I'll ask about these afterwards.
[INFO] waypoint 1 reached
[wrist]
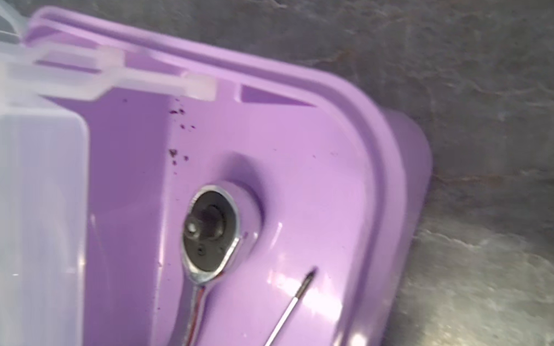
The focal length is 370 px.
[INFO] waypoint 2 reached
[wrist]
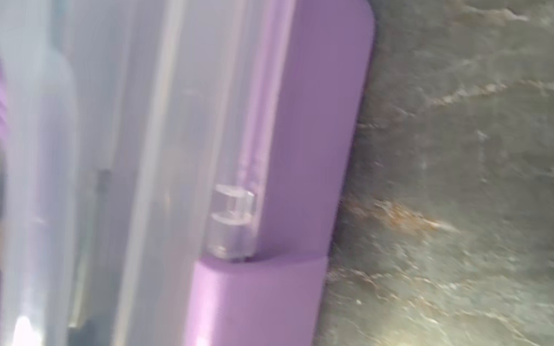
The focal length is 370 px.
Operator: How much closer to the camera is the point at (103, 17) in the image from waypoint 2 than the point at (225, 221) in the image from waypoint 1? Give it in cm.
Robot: 5.6 cm.
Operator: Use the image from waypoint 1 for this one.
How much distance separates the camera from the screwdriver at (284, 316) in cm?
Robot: About 16.2 cm.
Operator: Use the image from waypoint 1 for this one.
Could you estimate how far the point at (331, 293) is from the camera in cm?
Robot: About 15.1 cm.
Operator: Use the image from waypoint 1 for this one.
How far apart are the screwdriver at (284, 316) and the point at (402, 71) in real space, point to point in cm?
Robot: About 10.7 cm.
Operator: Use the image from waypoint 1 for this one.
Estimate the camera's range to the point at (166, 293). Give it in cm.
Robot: About 19.6 cm.
